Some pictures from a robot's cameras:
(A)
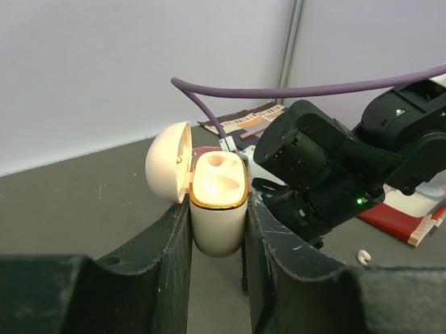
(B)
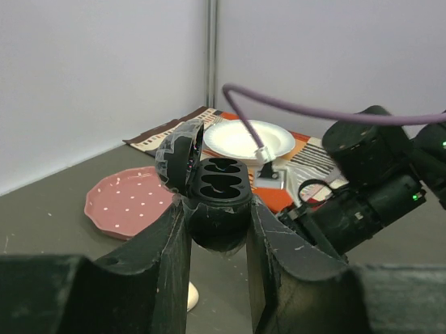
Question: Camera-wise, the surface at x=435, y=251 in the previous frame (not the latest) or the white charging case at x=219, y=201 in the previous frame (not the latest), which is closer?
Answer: The white charging case at x=219, y=201 in the previous frame (not the latest).

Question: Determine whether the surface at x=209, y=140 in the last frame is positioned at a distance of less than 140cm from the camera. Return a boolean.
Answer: True

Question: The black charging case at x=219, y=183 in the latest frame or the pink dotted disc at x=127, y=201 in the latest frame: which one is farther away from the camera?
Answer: The pink dotted disc.

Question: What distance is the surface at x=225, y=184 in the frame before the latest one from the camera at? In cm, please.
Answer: 12.3cm.

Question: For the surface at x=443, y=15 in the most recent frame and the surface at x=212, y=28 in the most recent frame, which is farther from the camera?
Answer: The surface at x=212, y=28 in the most recent frame.

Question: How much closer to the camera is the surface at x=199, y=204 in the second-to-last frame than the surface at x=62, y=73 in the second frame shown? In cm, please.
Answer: 50.2cm.

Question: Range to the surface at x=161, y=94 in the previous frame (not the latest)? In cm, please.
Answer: 74.7cm.

